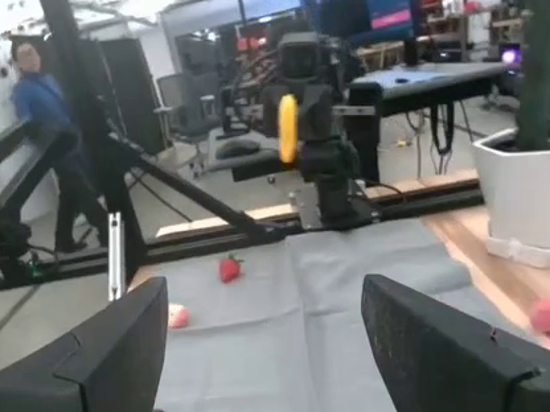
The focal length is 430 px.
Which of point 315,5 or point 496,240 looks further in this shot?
point 315,5

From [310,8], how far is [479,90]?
0.575 meters

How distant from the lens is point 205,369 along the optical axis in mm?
459

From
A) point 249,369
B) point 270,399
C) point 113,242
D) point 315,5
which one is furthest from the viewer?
point 315,5

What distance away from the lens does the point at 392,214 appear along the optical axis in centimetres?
73.7

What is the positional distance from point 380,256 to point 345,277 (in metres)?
0.070

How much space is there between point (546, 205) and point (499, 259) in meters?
0.093

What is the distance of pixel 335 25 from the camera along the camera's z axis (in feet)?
4.121

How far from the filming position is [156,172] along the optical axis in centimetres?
69.4

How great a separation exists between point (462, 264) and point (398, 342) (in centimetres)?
52.2

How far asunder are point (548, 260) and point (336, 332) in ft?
0.861

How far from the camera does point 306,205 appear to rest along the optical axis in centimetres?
79.0

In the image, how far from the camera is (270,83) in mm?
519

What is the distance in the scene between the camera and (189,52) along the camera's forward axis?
441.8 cm

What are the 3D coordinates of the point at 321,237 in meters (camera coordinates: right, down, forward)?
(0.074, 0.051, 0.714)

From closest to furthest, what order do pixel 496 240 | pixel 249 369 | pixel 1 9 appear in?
pixel 249 369 < pixel 496 240 < pixel 1 9

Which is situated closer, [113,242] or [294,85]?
[294,85]

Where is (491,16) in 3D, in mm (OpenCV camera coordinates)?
(2303, -2041, 4946)

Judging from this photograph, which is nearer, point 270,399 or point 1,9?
point 270,399

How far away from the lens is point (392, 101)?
1090mm

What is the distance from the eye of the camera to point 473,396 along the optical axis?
0.069m

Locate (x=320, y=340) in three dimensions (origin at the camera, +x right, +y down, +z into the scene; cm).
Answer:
(4.9, 14.8, 47.6)

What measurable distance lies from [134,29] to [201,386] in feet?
15.108
